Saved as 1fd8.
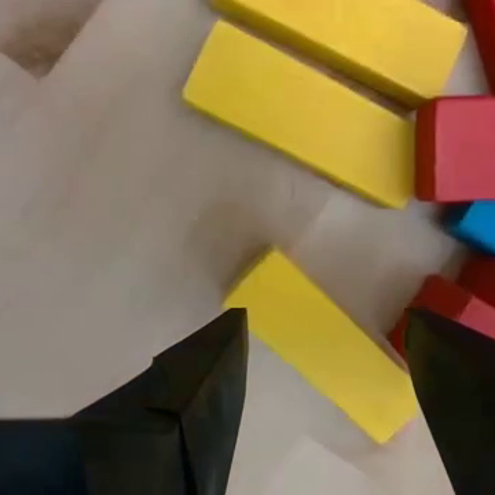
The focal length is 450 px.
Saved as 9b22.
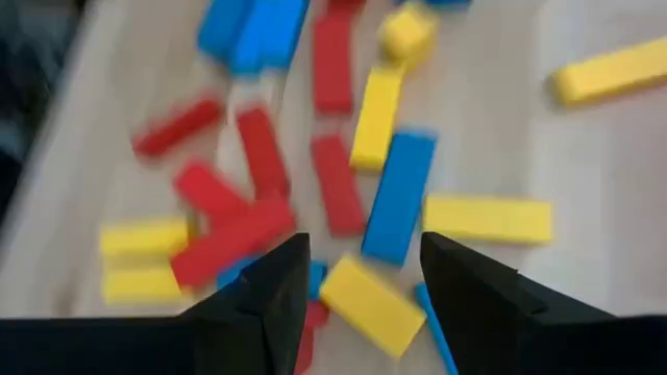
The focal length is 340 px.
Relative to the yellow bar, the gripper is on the right.
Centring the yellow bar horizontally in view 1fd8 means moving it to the left.
